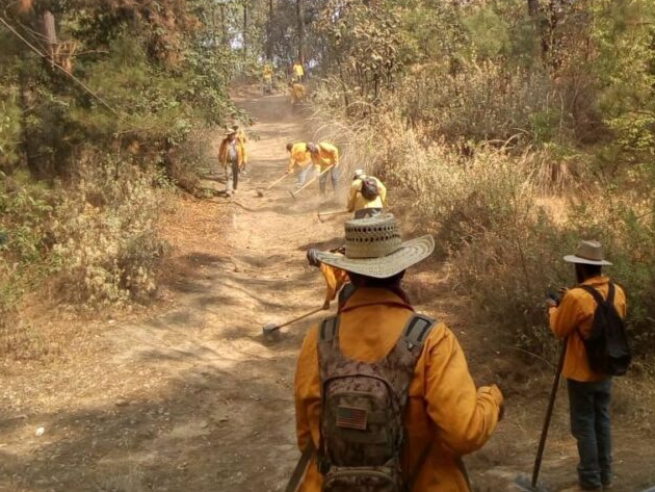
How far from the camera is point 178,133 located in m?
14.2

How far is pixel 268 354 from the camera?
8869mm

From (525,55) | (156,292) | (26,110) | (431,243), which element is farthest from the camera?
(525,55)

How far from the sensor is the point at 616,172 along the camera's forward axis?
8.73 meters

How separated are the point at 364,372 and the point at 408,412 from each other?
0.68ft

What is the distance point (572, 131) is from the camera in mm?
12330

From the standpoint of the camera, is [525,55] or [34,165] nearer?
[34,165]

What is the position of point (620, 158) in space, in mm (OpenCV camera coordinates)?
(3511, -1046, 8595)

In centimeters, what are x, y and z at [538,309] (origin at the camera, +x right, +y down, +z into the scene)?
(216, 65, 731)

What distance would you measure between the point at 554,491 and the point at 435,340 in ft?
10.6

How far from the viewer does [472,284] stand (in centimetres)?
897

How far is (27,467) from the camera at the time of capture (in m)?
6.14

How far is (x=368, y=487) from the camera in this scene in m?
2.15

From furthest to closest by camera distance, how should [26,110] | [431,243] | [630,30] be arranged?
[26,110]
[630,30]
[431,243]

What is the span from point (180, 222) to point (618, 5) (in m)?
8.88

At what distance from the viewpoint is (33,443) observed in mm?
6595

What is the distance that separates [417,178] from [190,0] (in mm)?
6842

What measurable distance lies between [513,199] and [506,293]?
2.25 metres

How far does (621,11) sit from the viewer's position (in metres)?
8.42

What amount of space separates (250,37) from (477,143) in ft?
127

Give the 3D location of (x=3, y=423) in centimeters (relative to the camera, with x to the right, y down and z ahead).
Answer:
(-313, 172, 692)

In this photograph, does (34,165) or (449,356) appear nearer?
(449,356)

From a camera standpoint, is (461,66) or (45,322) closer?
(45,322)
